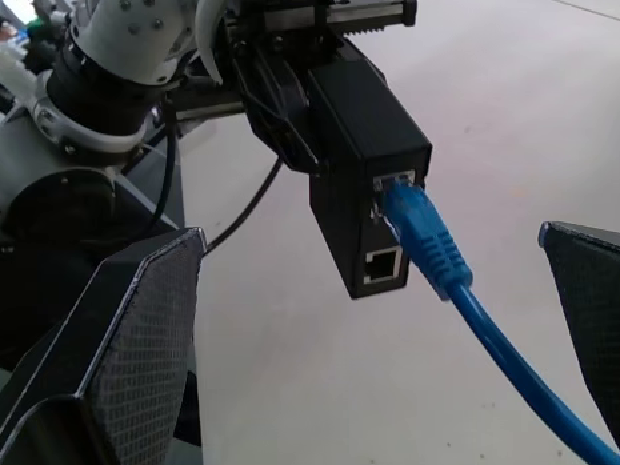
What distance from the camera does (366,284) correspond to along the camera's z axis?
0.531ft

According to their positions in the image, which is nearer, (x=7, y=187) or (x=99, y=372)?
(x=99, y=372)

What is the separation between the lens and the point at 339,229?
0.523 feet

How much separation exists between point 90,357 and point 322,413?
25.0cm

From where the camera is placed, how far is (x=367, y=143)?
133 millimetres

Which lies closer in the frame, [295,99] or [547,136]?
[295,99]

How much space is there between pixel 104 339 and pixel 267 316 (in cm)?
31.3

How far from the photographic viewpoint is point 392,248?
0.501ft

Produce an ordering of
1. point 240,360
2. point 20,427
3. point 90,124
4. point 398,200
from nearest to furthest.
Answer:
point 20,427, point 398,200, point 90,124, point 240,360

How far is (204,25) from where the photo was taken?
0.199m

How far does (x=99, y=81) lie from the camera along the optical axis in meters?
0.268

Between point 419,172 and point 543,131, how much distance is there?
253 mm

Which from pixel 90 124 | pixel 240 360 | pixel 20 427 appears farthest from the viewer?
pixel 240 360

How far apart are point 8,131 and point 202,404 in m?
0.207

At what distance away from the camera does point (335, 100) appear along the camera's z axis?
0.147 metres

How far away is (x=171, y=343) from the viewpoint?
0.084 m

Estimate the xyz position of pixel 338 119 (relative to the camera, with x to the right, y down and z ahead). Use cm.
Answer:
(0.8, -3.1, 14.1)

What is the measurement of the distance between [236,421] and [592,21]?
1.303 ft

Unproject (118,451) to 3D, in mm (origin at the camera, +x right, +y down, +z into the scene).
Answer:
(-23, 27, 65)

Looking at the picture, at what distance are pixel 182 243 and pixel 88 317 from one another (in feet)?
0.087

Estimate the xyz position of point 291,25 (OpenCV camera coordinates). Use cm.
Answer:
(-0.6, -7.2, 18.2)

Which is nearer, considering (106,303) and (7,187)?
(106,303)

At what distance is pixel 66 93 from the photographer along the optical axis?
0.899 ft
